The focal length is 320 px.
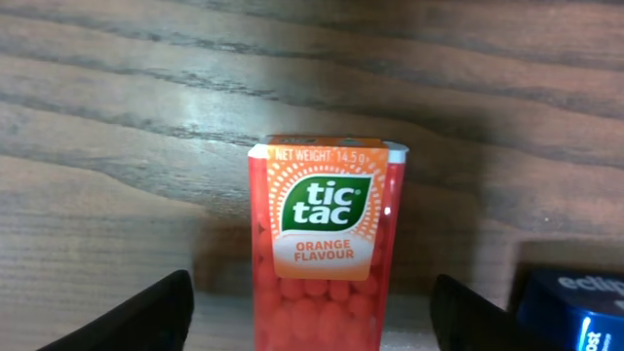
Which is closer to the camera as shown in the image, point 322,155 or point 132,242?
point 322,155

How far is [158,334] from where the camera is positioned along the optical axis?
0.268 ft

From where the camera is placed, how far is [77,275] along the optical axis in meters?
0.102

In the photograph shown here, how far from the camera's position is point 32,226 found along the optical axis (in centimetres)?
9.8

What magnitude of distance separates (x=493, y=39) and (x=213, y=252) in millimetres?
100

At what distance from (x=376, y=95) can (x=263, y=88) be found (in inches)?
1.22

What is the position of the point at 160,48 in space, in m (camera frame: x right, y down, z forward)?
(-0.039, -0.035, 0.085)

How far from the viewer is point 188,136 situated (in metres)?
0.090

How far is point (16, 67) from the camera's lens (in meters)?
0.087

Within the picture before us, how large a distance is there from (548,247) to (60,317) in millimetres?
159

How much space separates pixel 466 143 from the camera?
0.089 metres

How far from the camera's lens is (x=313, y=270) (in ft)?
0.271

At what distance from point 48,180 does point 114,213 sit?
22 millimetres

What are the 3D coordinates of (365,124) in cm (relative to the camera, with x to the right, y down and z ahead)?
(1.7, -1.5, 8.8)

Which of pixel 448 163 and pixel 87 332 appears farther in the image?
pixel 448 163

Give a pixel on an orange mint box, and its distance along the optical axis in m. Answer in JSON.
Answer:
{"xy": [327, 245], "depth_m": 0.080}

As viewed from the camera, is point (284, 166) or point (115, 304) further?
point (115, 304)

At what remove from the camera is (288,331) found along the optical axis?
88 millimetres
